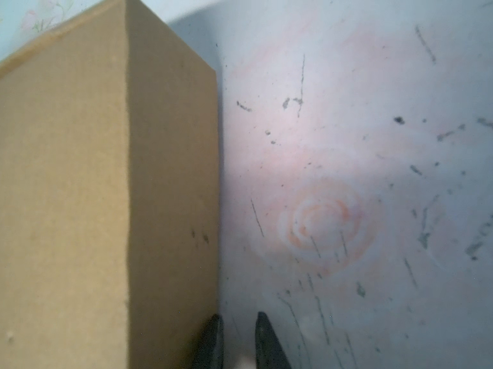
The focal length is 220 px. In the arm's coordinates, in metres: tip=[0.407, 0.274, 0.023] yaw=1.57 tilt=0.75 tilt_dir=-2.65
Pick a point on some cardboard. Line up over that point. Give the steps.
Cardboard: at (71, 249)
Spot straight below the gripper: (240, 319)
Gap right in the picture ≈ -0.037 m
Gap up in the picture ≈ 0.031 m
Picture right, in the arm's axes = (cos(yaw), sin(yaw)) = (cos(1.57), sin(1.57)) = (0.001, 1.000)
Picture up, in the arm's axes = (-sin(yaw), cos(yaw)) = (-1.000, 0.001)
Move = gap right × picture right + gap up × picture up = -0.037 × (0.001, 1.000) + 0.031 × (-1.000, 0.001) = (-0.031, -0.037) m
New position = tip + move = (0.407, 0.274) + (-0.031, -0.037) = (0.376, 0.237) m
Length of the move = √((-0.031)² + (-0.037)²) = 0.048 m
Lined up already (within 0.02 m)? 0.048 ≥ 0.02, so no
